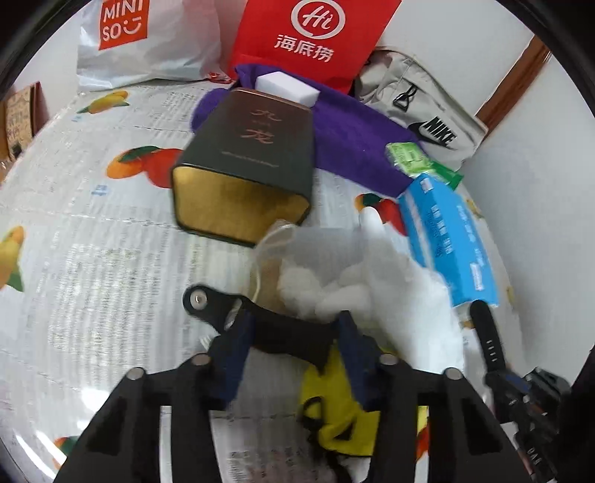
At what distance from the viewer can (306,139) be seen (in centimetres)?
14.1

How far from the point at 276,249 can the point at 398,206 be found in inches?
7.68

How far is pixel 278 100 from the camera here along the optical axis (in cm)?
15.9

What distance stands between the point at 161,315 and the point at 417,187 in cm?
27.4

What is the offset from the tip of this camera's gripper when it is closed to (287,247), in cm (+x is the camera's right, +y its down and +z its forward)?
(-0.3, -4.1, 0.9)

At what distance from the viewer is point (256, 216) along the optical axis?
0.427 ft

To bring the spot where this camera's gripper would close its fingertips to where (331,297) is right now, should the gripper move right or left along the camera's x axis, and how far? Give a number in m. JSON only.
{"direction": "right", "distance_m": 0.020}

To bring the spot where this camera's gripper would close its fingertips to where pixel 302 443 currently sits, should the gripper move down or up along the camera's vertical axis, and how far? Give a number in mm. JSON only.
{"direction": "down", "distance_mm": 79}

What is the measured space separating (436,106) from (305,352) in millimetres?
490

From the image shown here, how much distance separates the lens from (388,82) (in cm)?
31.1

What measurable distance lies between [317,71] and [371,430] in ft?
1.54

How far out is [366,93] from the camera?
13.97 inches

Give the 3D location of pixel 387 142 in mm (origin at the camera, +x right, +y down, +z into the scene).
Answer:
(169, -209, 349)

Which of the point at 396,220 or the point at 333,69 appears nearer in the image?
the point at 396,220

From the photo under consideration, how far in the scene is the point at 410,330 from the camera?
4.01 inches

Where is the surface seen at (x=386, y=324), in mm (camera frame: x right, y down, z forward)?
(48, 34, 108)

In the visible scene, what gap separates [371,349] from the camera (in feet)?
0.27

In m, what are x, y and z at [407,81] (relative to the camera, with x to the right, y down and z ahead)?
(0.215, -0.334, 0.295)

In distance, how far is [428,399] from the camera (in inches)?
2.42

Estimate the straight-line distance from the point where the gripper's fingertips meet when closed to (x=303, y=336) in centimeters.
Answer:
1.7

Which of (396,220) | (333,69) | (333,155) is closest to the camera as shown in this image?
(333,155)

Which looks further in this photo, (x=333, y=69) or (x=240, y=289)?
(x=333, y=69)

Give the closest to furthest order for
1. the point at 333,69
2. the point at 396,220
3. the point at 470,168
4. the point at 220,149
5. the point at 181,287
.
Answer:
the point at 220,149, the point at 181,287, the point at 396,220, the point at 333,69, the point at 470,168

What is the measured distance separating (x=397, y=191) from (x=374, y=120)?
7.79 inches

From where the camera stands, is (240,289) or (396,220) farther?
(396,220)

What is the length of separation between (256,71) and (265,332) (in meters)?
0.37

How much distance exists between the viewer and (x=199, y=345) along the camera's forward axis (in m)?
0.12
